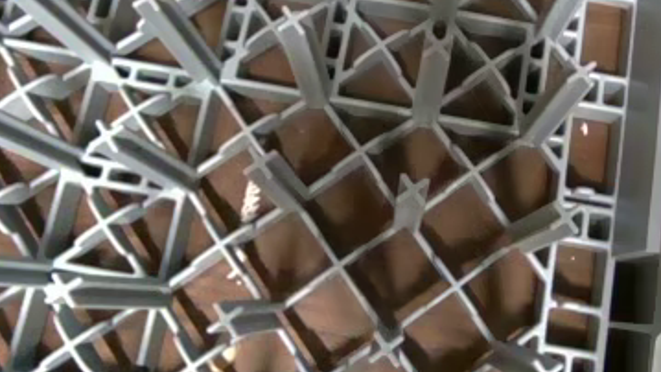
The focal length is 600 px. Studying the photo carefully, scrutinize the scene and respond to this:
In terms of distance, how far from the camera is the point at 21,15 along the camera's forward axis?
32.1 centimetres

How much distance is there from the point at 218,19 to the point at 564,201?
0.634 ft

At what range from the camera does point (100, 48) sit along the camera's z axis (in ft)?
0.957

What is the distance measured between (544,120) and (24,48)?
0.251m

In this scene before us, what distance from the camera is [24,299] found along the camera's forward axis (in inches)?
11.50

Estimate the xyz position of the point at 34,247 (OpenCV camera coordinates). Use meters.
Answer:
(-0.134, 0.028, 0.295)

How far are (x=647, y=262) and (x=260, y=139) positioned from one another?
0.611 ft

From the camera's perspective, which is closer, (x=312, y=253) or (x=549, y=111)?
(x=549, y=111)

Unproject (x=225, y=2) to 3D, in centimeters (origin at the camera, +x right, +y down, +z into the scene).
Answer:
(-5.2, -9.3, 31.3)

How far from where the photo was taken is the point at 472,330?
10.92 inches

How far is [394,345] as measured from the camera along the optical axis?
266mm

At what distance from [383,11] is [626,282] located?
6.97 inches

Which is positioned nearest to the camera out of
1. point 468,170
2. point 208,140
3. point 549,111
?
point 549,111

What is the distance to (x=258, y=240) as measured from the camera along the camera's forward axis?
295mm

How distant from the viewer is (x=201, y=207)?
293mm

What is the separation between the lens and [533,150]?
0.935 ft

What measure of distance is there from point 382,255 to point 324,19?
12.0 centimetres

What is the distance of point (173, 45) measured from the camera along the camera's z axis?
0.833 feet

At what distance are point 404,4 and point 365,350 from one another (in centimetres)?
16.9

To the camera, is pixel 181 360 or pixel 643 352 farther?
pixel 181 360

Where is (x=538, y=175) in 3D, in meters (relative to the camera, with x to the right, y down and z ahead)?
(0.102, -0.005, 0.284)

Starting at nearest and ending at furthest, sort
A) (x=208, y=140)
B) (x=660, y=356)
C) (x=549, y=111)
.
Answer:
(x=660, y=356)
(x=549, y=111)
(x=208, y=140)
